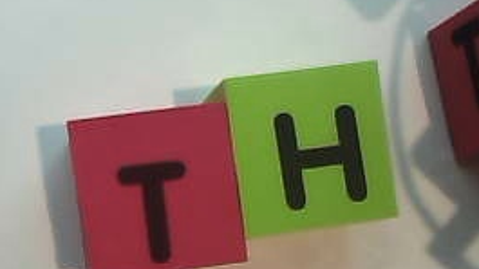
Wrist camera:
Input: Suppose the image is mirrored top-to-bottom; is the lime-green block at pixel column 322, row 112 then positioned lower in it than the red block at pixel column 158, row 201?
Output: Yes.
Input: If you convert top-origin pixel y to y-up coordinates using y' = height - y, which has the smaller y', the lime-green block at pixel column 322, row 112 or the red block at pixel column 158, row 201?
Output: The red block.
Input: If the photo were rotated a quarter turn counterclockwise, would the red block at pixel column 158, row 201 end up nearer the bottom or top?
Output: Bottom.
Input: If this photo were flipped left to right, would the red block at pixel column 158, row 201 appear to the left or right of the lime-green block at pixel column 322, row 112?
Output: Right.
